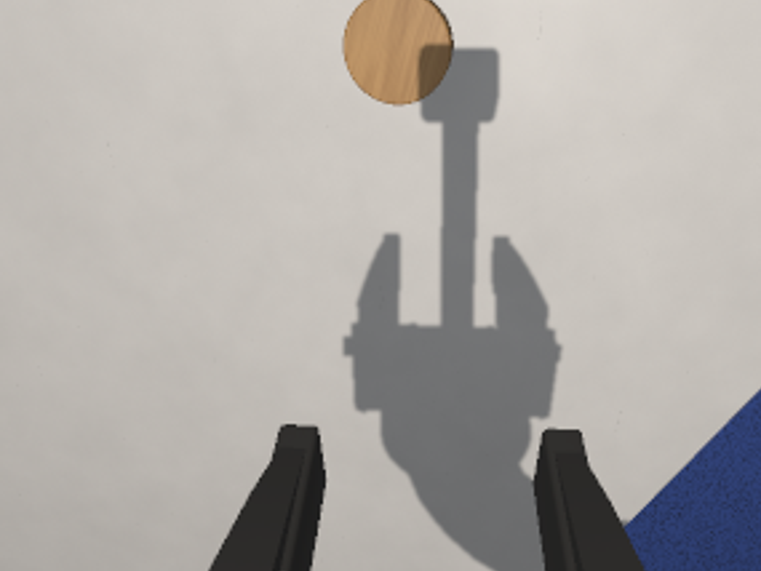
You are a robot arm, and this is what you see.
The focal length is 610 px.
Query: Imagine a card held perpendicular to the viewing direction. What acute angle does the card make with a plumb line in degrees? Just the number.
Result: 63
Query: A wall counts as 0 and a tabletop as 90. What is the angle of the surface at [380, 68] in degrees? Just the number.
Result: 90
